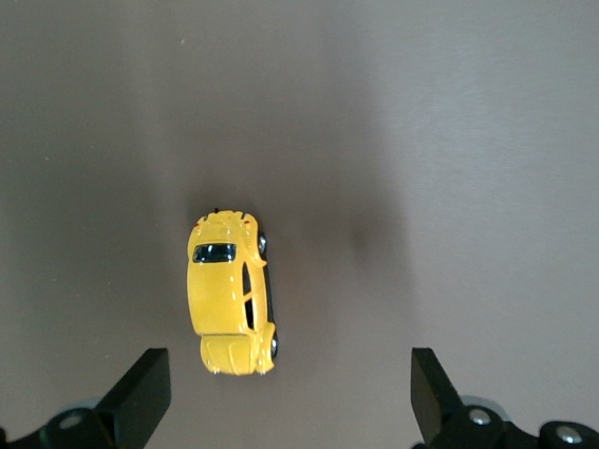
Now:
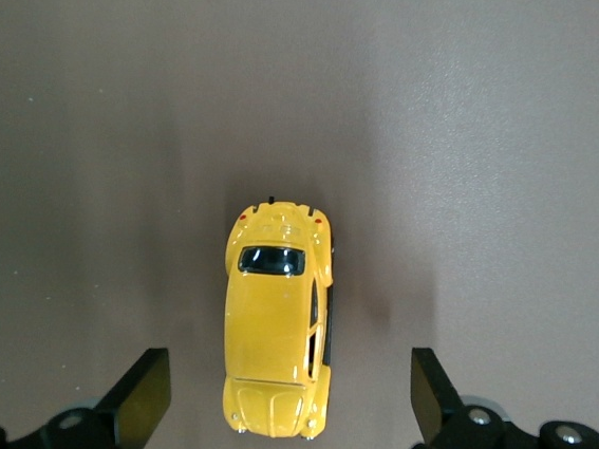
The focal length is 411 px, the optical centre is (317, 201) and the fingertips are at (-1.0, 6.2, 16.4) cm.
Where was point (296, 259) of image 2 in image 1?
[230, 250]
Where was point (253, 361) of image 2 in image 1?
[210, 322]
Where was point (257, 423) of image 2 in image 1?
[224, 365]
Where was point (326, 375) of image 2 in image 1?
[270, 328]
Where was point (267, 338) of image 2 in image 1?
[216, 305]
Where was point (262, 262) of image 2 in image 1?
[208, 254]
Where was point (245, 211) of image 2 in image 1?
[199, 220]
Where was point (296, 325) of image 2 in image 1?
[234, 295]
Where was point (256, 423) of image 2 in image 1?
[223, 366]
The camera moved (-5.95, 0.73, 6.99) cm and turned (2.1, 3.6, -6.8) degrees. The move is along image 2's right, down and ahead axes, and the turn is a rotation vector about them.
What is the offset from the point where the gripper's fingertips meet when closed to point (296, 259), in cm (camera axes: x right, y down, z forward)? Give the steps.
Match in image 1: (230, 250)
Lens distortion: small
Corrected for the turn = (230, 250) rotated by (-2.1, -3.6, 6.8) degrees = (196, 254)
Parallax in x = 196 - 296 = -100 px
Pixels from centre = 196 - 317 = -121 px
Depth = (focal length * move right - pixels from centre * move ahead) / parallax = (411 * (-5.95) - (-121) * 6.99) / (-100) = (-2445.45 - (-845.79)) / (-100) = -1599.66 / (-100) = 16.0 cm
Right of the camera = (x - centre x) * depth / focal length = (296 - 317) * 16.0 / 411 = -0.8 cm
Down from the camera = (y - centre y) * depth / focal length = (259 - 201) * 16.0 / 411 = 2.3 cm
Offset = (right, down, depth) - fingertips = (-0.8, 2.3, 16.0) - (-1.0, 6.2, 16.4) = (0.2, -3.9, -0.4) cm
Between the fingers? no
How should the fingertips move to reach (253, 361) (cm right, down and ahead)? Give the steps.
Match in image 1: (210, 322)
Lens distortion: small
Corrected for the turn = (210, 322) rotated by (-2.1, -3.6, 6.8) degrees = (166, 326)
Parallax in x = 166 - 253 = -87 px
Pixels from centre = 166 - 317 = -151 px
Depth = (focal length * move right - pixels from centre * move ahead) / parallax = (411 * (-5.95) - (-151) * 6.99) / (-87) = (-2445.45 - (-1055.49)) / (-87) = -1389.96 / (-87) = 16.0 cm
Right of the camera = (x - centre x) * depth / focal length = (253 - 317) * 16.0 / 411 = -2.5 cm
Down from the camera = (y - centre y) * depth / focal length = (361 - 201) * 16.0 / 411 = 6.2 cm
Offset = (right, down, depth) - fingertips = (-2.5, 6.2, 16.0) - (-1.0, 6.2, 16.4) = (-1.5, 0.0, -0.4) cm
Between the fingers? yes
